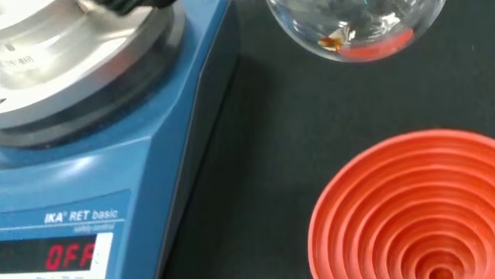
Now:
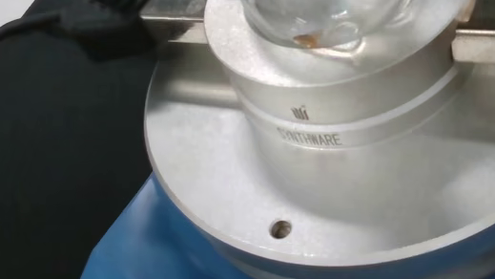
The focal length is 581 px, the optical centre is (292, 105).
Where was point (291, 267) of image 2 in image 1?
[9, 114]
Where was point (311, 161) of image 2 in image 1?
[24, 72]
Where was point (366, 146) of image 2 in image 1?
[49, 59]
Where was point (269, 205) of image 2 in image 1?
[1, 93]
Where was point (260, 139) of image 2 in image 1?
[2, 71]
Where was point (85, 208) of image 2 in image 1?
out of view
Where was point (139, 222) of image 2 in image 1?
out of view
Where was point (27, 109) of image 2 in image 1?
out of view
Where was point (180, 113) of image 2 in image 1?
out of view
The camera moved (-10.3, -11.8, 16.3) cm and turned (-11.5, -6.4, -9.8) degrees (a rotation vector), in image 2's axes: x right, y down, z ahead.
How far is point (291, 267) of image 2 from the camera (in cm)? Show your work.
In image 1: (9, 114)
Lens distortion: small
Without the rotation = (9, 114) rotated by (11.5, 6.4, 9.8) degrees = (92, -43)
Parallax in y = -43 - 267 = -310 px
Pixels from centre = -43 - 105 = -148 px
Depth = (focal length × move down - pixels from centre × move ahead) / parallax = (581 × (-11.8) - (-148) × 16.3) / (-310) = (-6855.8 - (-2412.4)) / (-310) = -4443.4 / (-310) = 14.3 cm
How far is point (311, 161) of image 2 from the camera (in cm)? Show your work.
In image 1: (24, 72)
Lens distortion: small
Without the rotation = (24, 72) rotated by (11.5, 6.4, 9.8) degrees = (110, -84)
Parallax in y = -84 - 161 = -245 px
Pixels from centre = -84 - 105 = -189 px
Depth = (focal length × move down - pixels from centre × move ahead) / parallax = (581 × (-11.8) - (-189) × 16.3) / (-245) = (-6855.8 - (-3080.7)) / (-245) = -3775.1 / (-245) = 15.4 cm
